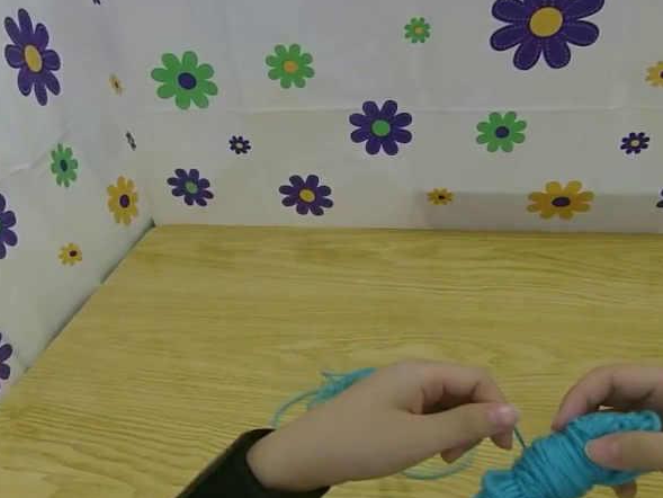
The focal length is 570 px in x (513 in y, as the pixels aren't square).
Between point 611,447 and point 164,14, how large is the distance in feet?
1.97

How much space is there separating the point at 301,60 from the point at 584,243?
39.6cm

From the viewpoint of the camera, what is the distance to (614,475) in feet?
0.85

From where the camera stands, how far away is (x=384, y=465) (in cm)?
26.4

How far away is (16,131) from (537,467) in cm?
57.5

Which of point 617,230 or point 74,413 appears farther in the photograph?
point 617,230

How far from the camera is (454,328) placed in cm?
56.9

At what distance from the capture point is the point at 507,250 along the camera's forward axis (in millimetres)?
671

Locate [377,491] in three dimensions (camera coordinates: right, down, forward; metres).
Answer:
(0.036, 0.205, 0.429)

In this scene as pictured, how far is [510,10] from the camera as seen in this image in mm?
532

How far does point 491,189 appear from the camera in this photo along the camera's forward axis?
655 millimetres

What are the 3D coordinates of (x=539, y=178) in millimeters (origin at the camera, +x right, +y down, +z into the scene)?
(232, -86, 632)

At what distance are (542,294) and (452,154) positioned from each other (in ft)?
0.64

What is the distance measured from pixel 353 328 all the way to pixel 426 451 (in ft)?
1.05

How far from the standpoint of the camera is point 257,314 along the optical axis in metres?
0.62

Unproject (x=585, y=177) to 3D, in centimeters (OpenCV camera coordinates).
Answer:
(27.8, -8.7, 61.9)

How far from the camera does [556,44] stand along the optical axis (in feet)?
1.78

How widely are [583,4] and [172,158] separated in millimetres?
496

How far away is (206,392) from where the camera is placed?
53.4cm
